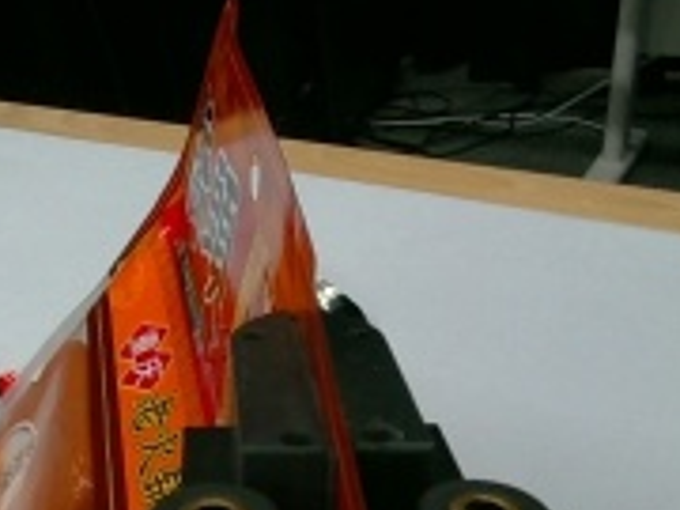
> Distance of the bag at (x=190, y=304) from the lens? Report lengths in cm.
~15.5 centimeters
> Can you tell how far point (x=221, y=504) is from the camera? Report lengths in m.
~0.069 meters
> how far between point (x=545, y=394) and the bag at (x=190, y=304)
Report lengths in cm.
~23.2 centimeters
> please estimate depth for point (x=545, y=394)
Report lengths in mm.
~352 millimeters
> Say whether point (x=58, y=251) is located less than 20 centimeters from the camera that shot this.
nope
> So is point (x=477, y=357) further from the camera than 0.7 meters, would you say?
nope
